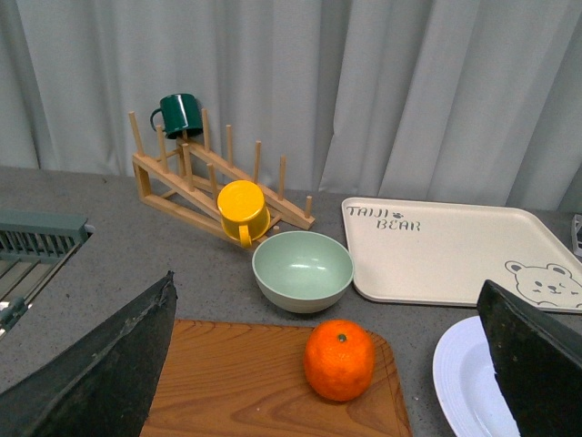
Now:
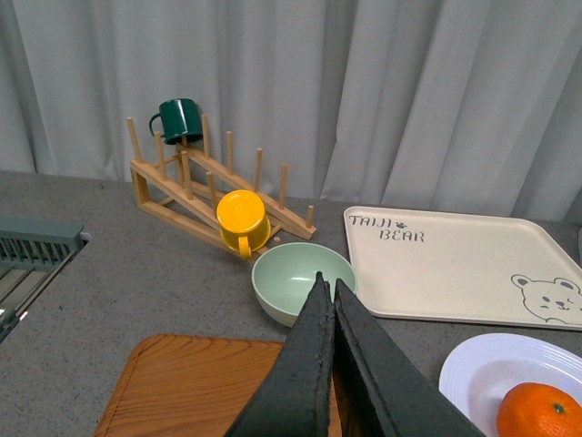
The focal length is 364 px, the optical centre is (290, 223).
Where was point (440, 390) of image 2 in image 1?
[434, 368]
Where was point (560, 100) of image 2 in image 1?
[552, 91]
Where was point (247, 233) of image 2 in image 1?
[247, 222]
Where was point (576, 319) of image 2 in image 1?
[568, 302]
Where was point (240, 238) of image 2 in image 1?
[240, 227]
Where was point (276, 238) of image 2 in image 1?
[276, 227]
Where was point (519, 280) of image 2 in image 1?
[513, 266]
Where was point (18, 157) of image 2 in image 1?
[22, 154]
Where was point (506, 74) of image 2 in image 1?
[499, 65]
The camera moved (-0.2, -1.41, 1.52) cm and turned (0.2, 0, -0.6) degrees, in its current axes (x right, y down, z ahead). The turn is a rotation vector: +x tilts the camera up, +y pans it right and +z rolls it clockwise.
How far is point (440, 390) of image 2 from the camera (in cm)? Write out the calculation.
Same point in image 1: (434, 368)
Lens distortion: small
Corrected for the turn = (434, 368) rotated by (-0.2, 0, 0.6) degrees = (433, 371)
Disparity in y = 371 − 390 = -19 px
Pixels from centre = 371 − 223 = 148 px
Depth = (focal length × move down − pixels from centre × move ahead) ÷ disparity = (364 × (-1.41) − 148 × 1.52) ÷ (-19) = (-513.24 − 224.96) ÷ (-19) = -738.2 ÷ (-19) = 38.9 cm
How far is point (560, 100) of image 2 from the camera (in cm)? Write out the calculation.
Same point in image 1: (552, 91)
Lens distortion: small
Corrected for the turn = (552, 91) rotated by (-0.2, 0, 0.6) degrees = (553, 95)
Disparity in x = 553 − 560 = -7 px, too small to triangulate
Depth by eye ≈ 63.6 cm
